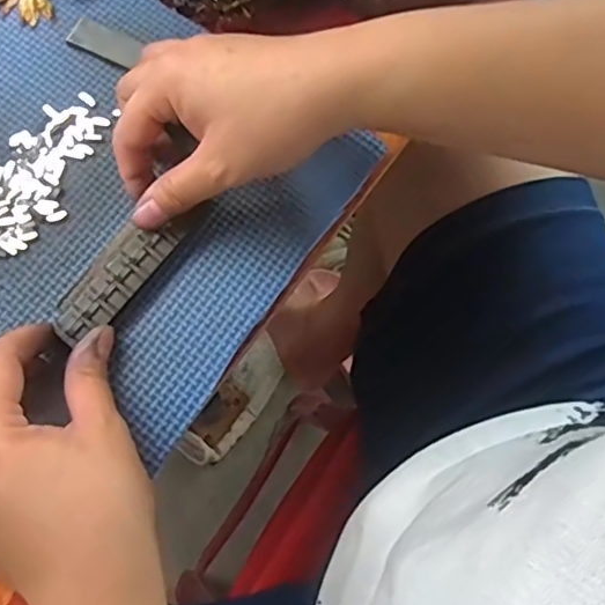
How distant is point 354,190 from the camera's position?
1.154ft

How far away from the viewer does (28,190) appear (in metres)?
0.323

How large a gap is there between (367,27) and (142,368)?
0.596ft

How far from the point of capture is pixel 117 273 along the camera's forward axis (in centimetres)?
31.1

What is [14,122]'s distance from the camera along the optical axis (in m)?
0.336

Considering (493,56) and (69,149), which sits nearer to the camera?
(493,56)

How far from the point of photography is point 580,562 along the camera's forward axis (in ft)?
0.701

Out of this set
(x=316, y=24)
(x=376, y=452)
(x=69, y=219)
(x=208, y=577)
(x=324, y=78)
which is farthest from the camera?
(x=208, y=577)

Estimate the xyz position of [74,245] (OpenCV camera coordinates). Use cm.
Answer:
(-11.6, -2.9, 32.4)

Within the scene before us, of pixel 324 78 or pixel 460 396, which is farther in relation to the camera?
pixel 460 396

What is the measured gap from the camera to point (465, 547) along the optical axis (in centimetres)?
26.7

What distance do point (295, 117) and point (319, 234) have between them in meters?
0.087

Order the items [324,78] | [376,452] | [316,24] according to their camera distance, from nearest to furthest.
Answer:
[324,78] < [316,24] < [376,452]

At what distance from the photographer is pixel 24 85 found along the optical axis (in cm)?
34.3

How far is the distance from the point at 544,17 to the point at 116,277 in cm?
21.4

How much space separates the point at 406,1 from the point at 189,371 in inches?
9.21

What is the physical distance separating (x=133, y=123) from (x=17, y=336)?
0.353 ft

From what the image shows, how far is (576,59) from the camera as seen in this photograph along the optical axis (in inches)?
10.73

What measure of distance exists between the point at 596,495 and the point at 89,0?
13.59 inches

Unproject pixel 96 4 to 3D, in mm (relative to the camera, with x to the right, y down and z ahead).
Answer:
(-119, -172, 360)

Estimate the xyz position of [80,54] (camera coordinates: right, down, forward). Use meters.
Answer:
(-0.124, -0.138, 0.349)

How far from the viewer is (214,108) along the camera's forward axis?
266 millimetres
